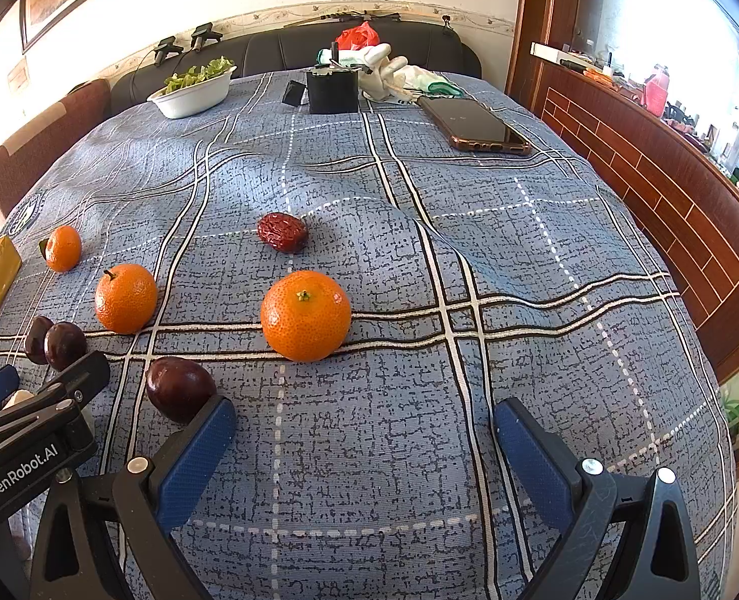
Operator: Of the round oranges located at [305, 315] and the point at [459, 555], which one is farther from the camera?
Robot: round oranges located at [305, 315]
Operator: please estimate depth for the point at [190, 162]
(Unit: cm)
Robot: 21.4
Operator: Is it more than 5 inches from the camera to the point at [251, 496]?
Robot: nope
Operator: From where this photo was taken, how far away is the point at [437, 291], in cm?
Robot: 13.8
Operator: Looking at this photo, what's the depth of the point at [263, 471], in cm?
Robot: 9.4
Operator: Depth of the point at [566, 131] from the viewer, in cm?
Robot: 79.6
